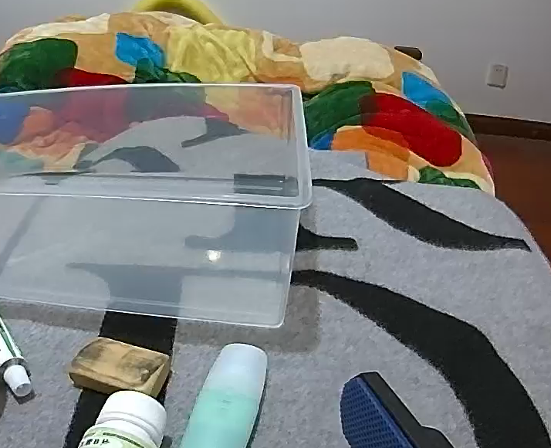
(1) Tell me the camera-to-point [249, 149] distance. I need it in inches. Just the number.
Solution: 13.5
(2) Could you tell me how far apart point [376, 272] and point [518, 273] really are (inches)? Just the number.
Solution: 3.7
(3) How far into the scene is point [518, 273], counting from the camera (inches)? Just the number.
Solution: 10.6
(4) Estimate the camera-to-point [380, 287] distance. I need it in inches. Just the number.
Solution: 10.2
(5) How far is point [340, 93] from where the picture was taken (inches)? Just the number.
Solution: 30.1
